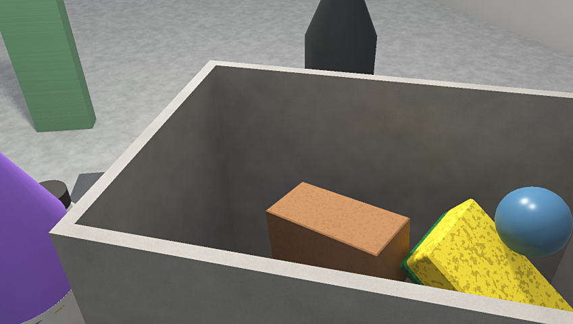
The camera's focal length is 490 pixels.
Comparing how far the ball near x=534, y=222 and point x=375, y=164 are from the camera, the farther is point x=375, y=164.
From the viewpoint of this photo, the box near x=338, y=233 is 29.1 cm away.
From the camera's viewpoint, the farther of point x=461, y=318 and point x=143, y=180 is point x=143, y=180.
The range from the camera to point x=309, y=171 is 40.8 cm.
